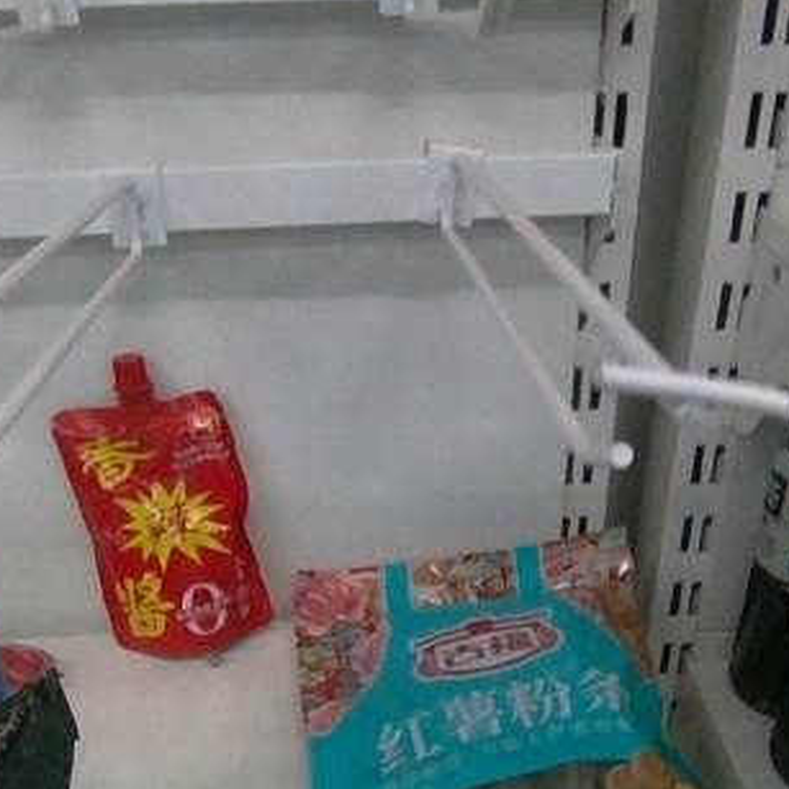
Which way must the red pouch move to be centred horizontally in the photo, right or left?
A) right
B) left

A

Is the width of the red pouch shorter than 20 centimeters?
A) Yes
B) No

A

